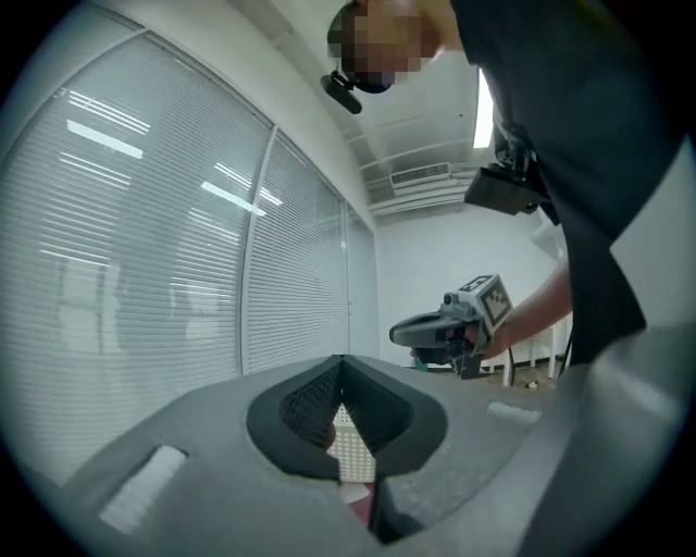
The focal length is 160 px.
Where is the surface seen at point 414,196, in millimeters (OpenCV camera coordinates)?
(1095, -1318, 2404)

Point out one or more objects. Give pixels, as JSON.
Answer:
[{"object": "glass walls", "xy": [162, 271]}]

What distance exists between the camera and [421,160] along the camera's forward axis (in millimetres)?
2391

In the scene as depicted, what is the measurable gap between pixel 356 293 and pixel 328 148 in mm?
1706

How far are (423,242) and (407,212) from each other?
661 mm

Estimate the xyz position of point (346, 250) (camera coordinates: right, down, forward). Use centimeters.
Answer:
(-1.2, -28.2, 172.5)

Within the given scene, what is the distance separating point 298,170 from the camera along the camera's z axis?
113.9cm

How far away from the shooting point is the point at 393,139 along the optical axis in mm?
2066

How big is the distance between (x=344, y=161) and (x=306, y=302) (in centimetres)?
196.6

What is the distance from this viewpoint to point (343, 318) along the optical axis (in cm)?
149.4

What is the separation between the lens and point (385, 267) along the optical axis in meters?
2.808

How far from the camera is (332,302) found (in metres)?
1.355

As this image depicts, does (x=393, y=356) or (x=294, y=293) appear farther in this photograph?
(x=393, y=356)

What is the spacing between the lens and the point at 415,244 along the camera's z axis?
2.677 meters

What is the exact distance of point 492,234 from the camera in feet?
7.055

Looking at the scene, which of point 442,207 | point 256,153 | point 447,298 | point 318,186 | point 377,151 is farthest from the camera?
point 442,207

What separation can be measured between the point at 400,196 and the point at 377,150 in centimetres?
82.5

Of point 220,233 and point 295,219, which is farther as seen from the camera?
point 295,219
